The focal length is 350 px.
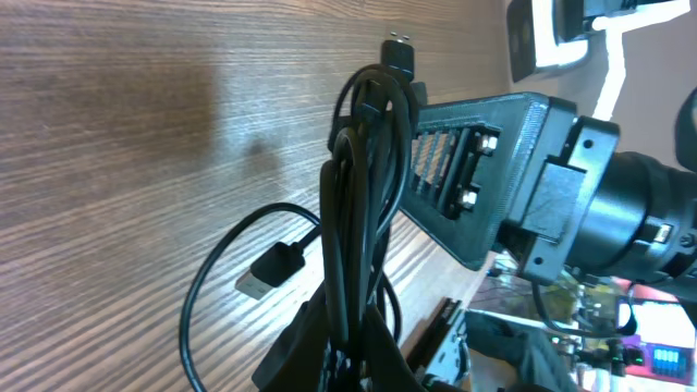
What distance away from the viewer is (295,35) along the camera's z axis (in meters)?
0.245

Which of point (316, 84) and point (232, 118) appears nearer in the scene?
point (232, 118)

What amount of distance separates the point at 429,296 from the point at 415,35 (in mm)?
301

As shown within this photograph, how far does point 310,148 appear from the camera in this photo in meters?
0.260

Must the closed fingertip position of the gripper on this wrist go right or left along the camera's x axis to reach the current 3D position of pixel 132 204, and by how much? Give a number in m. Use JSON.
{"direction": "left", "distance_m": 0.102}

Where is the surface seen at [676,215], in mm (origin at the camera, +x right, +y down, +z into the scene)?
(134, 7, 143)

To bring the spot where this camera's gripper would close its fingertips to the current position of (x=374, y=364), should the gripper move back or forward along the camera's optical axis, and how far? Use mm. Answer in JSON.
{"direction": "back", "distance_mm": 33}

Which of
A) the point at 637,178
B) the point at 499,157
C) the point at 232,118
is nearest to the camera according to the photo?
the point at 499,157

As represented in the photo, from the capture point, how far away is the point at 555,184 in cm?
12.6

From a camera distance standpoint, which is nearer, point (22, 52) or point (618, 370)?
point (22, 52)

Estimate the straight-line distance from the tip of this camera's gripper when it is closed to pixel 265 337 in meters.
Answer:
0.158

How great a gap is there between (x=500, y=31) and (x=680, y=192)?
1.916 feet

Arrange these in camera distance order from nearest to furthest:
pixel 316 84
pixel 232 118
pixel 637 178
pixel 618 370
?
pixel 637 178
pixel 232 118
pixel 316 84
pixel 618 370

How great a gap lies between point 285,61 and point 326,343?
0.211 meters

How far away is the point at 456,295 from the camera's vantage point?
50.0cm

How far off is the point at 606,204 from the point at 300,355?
5.62 inches

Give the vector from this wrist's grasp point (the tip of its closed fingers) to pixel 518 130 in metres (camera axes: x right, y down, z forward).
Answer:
(0.060, -0.057, 0.027)

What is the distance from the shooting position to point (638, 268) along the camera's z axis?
0.151 meters

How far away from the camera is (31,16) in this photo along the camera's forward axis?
0.447 feet

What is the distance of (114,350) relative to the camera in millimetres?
162

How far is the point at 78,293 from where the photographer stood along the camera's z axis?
0.151 metres

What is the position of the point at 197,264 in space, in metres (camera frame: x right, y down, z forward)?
(-0.083, 0.037, 0.194)

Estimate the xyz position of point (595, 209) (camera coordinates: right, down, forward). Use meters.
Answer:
(0.102, 0.005, 0.145)

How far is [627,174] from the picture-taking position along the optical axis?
0.148 meters

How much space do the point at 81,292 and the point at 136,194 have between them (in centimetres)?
4.8

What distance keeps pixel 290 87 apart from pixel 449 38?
11.75 inches

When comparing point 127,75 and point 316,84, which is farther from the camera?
point 316,84
